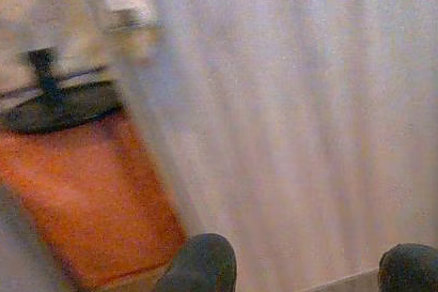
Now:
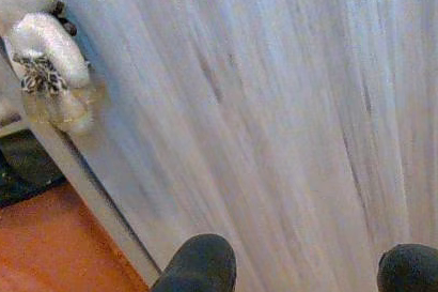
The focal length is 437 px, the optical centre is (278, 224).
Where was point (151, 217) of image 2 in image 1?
[174, 134]
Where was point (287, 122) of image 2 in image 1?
[269, 71]
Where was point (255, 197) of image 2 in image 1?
[245, 125]
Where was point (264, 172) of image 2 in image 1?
[252, 107]
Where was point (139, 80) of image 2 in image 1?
[178, 35]
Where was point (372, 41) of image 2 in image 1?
[322, 21]
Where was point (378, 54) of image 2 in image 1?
[327, 30]
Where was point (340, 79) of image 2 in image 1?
[302, 45]
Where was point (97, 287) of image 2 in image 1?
[123, 202]
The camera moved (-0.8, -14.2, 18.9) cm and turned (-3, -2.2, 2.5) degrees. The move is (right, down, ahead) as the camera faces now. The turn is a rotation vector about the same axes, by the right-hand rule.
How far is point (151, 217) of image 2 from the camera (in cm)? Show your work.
Same point in image 1: (174, 134)
Lens distortion: small
With the camera's turn undone = (174, 134) rotated by (3, 2.2, -2.5) degrees = (186, 115)
Parallax in y = 115 − 217 = -102 px
Pixels from centre = 115 − 224 = -109 px
Depth = (focal length × move down − pixels from centre × move ahead) ÷ parallax = (437 × (-14.2) − (-109) × 18.9) ÷ (-102) = (-6205.4 − (-2060.1)) ÷ (-102) = -4145.3 ÷ (-102) = 40.6 cm
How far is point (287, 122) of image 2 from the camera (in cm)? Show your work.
Same point in image 1: (269, 71)
Lens distortion: small
With the camera's turn undone = (269, 71) rotated by (3, 2.2, -2.5) degrees = (278, 45)
Parallax in y = 45 − 122 = -77 px
Pixels from centre = 45 − 224 = -179 px
Depth = (focal length × move down − pixels from centre × move ahead) ÷ parallax = (437 × (-14.2) − (-179) × 18.9) ÷ (-77) = (-6205.4 − (-3383.1)) ÷ (-77) = -2822.3 ÷ (-77) = 36.7 cm
